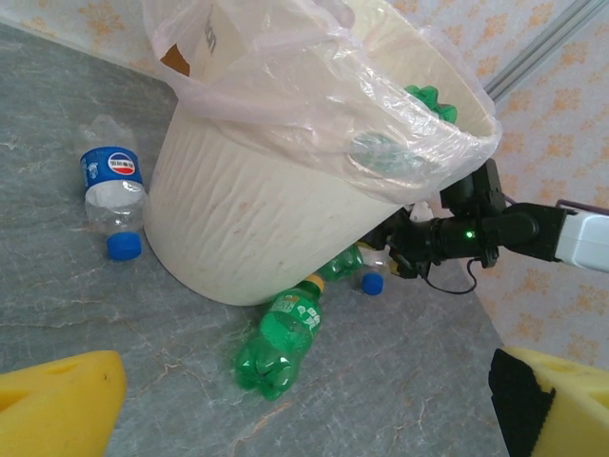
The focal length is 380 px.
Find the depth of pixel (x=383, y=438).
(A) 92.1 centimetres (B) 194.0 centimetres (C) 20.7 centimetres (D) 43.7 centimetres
(D) 43.7 centimetres
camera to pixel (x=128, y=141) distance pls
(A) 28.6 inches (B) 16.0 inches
(B) 16.0 inches
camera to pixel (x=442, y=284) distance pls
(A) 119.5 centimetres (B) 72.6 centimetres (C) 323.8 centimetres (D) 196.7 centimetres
(B) 72.6 centimetres
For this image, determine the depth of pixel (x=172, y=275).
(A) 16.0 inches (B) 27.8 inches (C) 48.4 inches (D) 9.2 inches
(A) 16.0 inches
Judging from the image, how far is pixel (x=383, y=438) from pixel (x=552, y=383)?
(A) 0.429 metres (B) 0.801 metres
(A) 0.429 metres
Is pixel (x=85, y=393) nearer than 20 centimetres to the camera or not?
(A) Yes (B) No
(A) Yes
